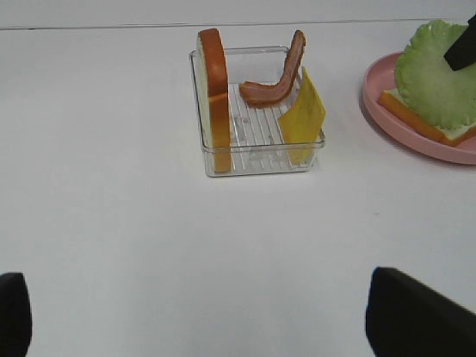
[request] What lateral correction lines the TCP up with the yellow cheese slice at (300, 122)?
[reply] 0.125 meters to the right.
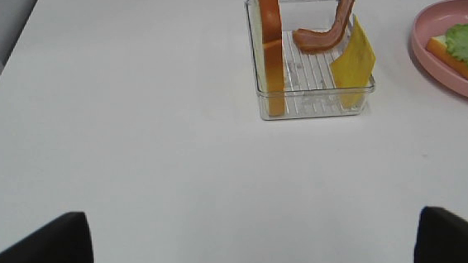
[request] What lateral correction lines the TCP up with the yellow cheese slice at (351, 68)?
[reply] 0.125 meters to the right.
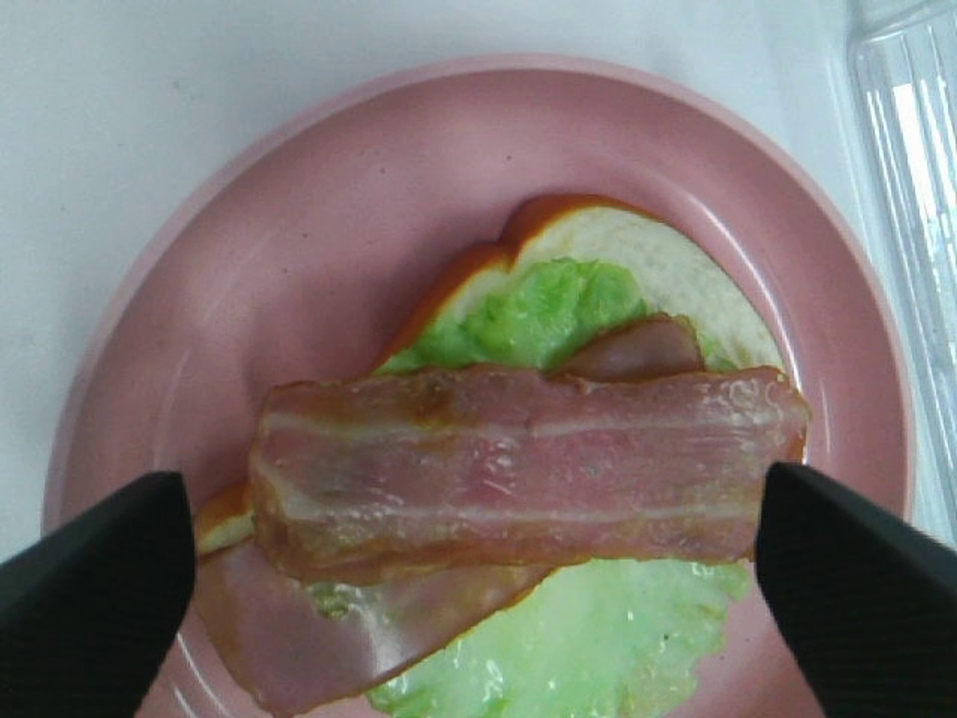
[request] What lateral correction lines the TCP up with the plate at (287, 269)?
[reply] 0.042 meters to the left.
